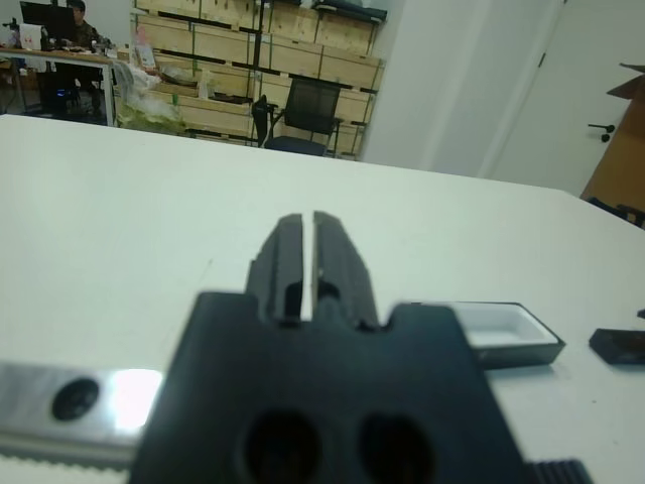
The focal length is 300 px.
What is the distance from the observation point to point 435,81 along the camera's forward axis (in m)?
2.432

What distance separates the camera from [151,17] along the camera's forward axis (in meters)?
2.300

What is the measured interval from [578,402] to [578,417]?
15 mm

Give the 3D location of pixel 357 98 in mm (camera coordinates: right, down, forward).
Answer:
(471, -1309, 2681)

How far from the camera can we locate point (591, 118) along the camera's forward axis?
1809 millimetres

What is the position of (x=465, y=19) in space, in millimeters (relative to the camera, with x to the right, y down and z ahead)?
(1214, -1698, 2225)

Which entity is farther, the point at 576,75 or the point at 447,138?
the point at 447,138

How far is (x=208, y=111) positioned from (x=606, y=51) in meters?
2.786

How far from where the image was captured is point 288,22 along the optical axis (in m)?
2.565

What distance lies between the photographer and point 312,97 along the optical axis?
2212mm

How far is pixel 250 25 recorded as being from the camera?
8.000ft

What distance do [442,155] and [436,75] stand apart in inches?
25.81

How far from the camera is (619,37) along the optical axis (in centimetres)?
163.9

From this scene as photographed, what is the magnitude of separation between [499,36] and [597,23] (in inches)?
24.13

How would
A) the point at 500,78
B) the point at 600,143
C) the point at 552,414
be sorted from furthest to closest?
the point at 500,78 → the point at 600,143 → the point at 552,414

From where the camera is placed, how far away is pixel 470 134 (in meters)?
2.561

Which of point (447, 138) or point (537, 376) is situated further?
point (447, 138)

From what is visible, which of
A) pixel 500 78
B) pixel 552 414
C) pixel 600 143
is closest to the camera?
pixel 552 414

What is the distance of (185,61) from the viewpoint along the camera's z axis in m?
2.447

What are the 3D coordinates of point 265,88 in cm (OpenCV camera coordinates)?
(-34.0, -134.1, 256.8)

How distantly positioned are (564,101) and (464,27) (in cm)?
91.5

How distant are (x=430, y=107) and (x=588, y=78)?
1016mm

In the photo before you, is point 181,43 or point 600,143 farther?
point 181,43
